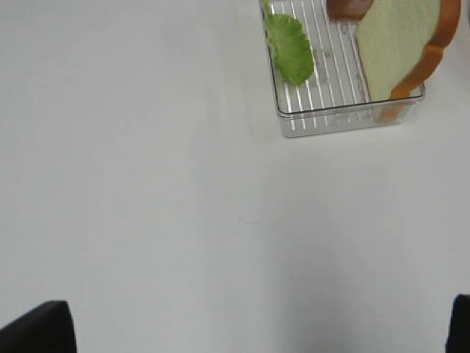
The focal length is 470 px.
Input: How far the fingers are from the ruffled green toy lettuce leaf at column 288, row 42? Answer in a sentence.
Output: The ruffled green toy lettuce leaf at column 288, row 42 lies roughly 388 millimeters from the fingertips.
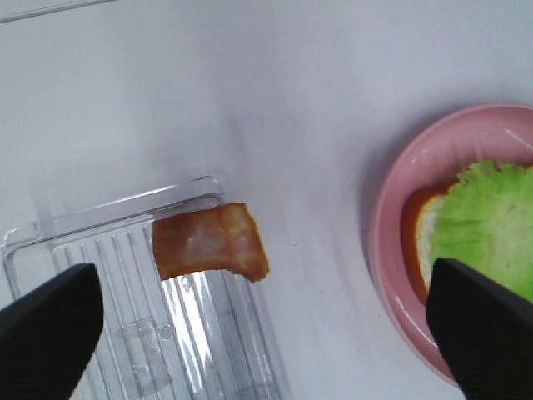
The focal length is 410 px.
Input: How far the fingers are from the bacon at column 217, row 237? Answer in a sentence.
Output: The bacon at column 217, row 237 lies roughly 176 millimeters from the fingertips.
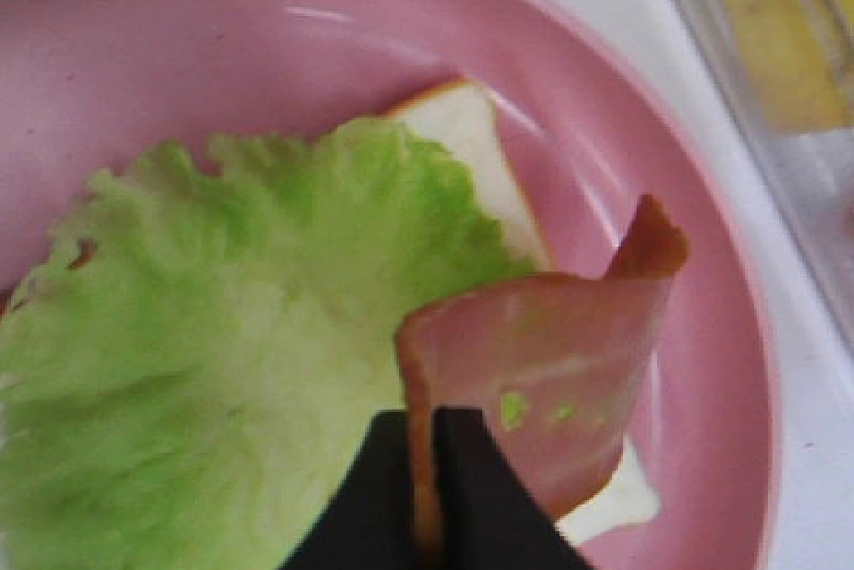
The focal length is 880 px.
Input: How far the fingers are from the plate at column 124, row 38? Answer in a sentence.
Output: The plate at column 124, row 38 lies roughly 111 millimeters from the fingertips.
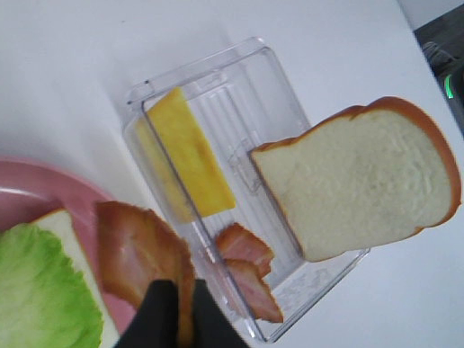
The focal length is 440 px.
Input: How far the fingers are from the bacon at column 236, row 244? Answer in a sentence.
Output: The bacon at column 236, row 244 lies roughly 240 millimeters from the fingertips.
